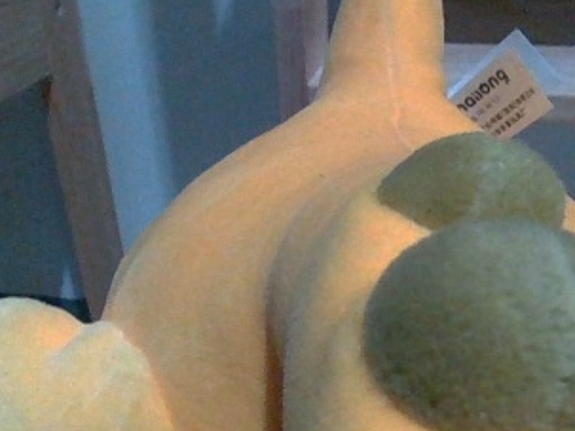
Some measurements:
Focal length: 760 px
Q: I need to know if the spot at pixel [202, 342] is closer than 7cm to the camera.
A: no
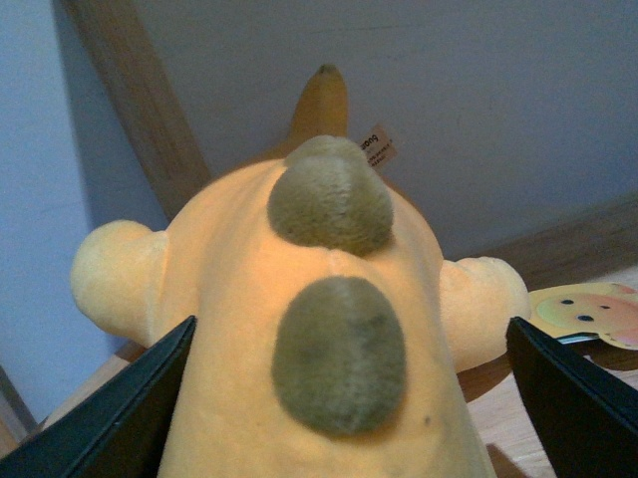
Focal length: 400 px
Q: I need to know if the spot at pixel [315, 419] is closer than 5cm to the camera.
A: no
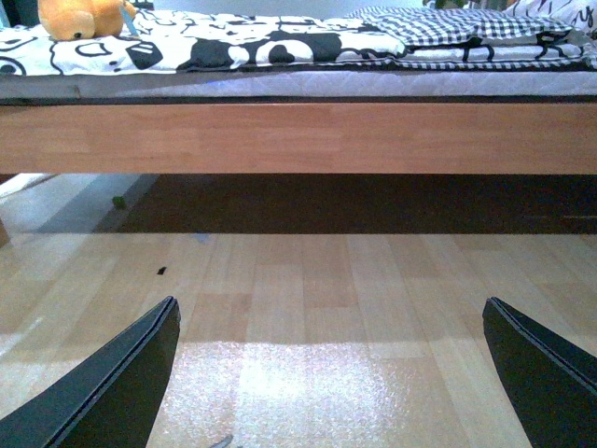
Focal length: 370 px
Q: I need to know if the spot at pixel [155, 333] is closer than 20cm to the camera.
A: yes
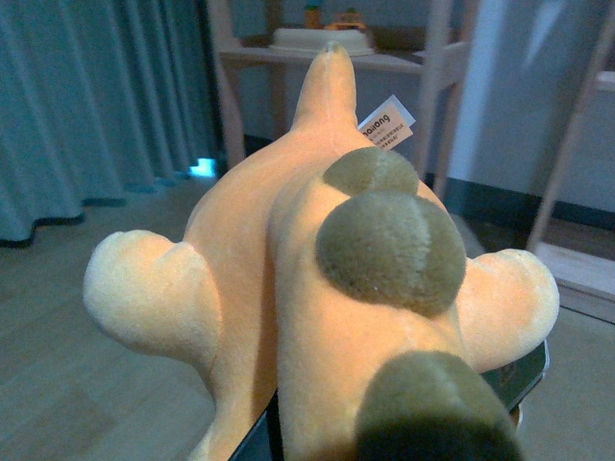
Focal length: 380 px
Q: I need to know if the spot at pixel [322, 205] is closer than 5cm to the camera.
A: no
